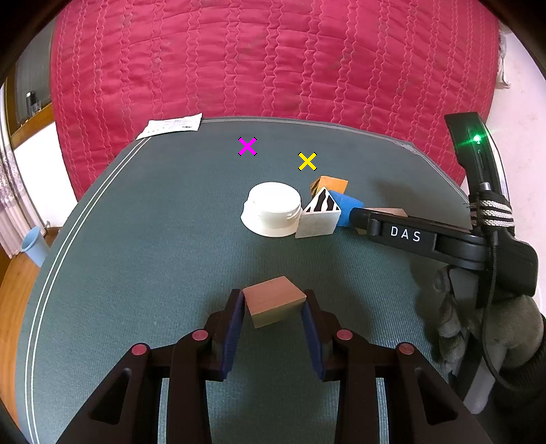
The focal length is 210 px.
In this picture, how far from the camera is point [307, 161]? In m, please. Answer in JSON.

{"estimate_m": 0.311}

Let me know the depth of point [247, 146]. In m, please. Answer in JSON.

{"estimate_m": 0.331}

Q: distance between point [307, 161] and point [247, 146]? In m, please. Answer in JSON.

{"estimate_m": 0.104}

